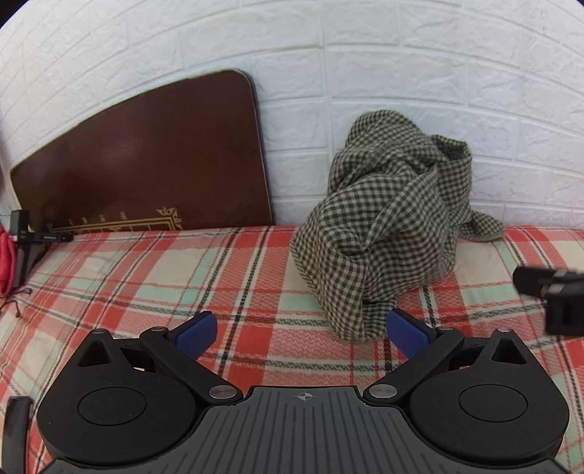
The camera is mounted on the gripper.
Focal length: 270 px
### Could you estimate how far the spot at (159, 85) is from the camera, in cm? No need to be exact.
31

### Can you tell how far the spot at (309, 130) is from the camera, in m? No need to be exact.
0.34

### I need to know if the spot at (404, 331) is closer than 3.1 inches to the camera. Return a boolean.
False

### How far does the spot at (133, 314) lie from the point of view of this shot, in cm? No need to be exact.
28

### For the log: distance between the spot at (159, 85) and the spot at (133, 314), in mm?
319

